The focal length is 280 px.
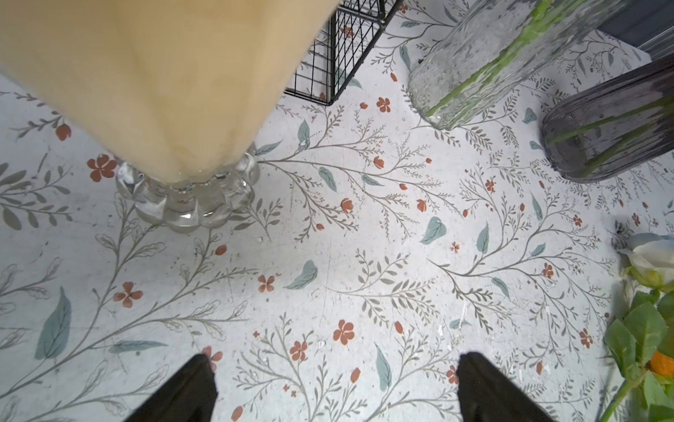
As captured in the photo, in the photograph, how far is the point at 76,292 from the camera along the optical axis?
0.17m

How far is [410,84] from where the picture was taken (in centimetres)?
29.2

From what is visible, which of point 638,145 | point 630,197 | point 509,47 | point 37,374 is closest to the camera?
point 37,374

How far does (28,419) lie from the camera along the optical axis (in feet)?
0.48

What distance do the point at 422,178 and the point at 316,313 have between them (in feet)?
0.51

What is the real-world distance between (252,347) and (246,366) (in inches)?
0.42

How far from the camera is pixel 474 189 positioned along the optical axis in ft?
0.98

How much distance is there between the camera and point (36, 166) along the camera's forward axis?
172 mm

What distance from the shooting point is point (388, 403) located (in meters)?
0.22

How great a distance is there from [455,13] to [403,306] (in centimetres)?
34.5

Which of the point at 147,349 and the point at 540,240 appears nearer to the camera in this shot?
the point at 147,349

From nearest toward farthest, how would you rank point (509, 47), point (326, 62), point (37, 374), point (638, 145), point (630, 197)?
1. point (37, 374)
2. point (509, 47)
3. point (326, 62)
4. point (638, 145)
5. point (630, 197)

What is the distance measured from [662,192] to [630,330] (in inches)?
10.53

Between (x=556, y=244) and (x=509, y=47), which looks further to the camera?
(x=556, y=244)

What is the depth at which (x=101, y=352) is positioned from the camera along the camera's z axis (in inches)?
6.43

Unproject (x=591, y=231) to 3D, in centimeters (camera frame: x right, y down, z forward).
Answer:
(31.1, 2.3, 35.2)

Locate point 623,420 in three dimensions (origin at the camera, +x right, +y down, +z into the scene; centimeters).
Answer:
(29.3, 20.1, 29.8)

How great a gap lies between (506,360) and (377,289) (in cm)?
14.1

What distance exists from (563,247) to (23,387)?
46.1 centimetres

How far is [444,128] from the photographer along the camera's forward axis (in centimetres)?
29.9

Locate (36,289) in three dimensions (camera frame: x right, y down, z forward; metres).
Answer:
(-0.171, 0.042, 0.159)

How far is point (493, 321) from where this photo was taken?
26.8 centimetres
